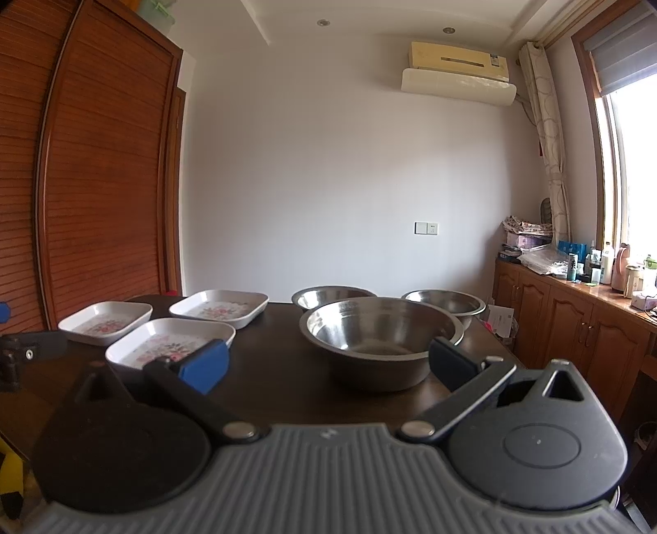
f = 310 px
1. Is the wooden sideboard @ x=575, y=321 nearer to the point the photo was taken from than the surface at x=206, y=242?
Yep.
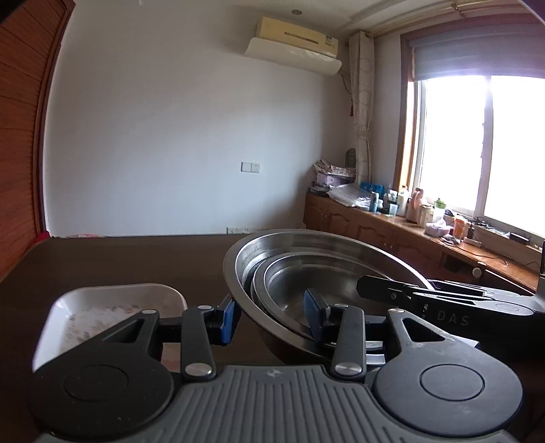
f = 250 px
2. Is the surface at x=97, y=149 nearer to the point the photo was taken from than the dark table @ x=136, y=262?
Nope.
